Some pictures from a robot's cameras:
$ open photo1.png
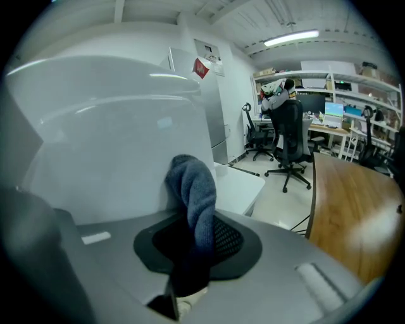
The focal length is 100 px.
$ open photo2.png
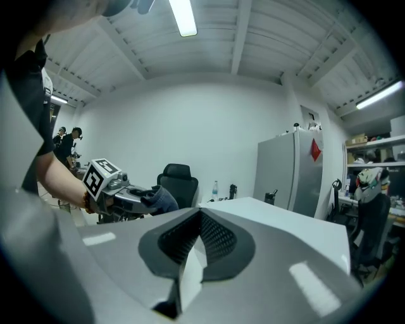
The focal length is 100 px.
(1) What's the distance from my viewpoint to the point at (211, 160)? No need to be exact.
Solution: roughly 121 centimetres
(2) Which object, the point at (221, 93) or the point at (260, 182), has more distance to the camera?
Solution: the point at (221, 93)
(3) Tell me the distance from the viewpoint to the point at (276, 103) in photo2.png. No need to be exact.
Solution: roughly 114 centimetres
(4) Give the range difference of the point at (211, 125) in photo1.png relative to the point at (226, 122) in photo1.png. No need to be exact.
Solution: roughly -61 centimetres
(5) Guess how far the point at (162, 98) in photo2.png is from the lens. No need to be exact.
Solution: roughly 133 centimetres
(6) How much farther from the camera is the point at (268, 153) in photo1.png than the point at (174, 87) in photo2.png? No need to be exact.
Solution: 42 centimetres
